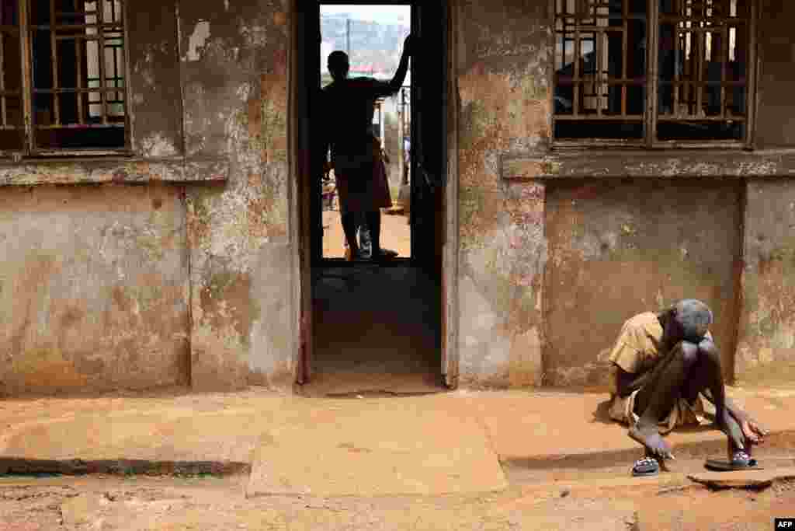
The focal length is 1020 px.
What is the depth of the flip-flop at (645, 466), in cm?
517.2
